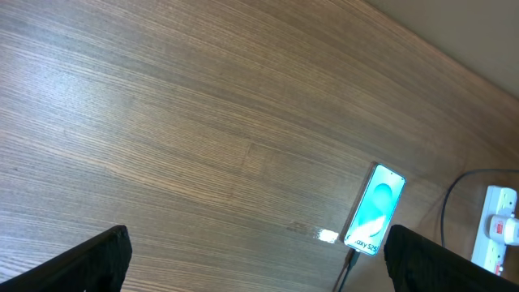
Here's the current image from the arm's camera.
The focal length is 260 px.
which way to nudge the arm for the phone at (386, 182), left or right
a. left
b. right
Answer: b
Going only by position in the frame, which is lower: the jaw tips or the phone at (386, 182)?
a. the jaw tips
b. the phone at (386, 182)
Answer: a
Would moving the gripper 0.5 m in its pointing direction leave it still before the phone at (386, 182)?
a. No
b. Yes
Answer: a
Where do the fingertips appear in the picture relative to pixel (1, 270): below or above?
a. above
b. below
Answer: a
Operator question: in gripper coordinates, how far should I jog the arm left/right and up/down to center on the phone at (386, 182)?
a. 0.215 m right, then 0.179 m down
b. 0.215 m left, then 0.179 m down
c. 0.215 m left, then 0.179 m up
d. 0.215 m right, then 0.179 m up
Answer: a
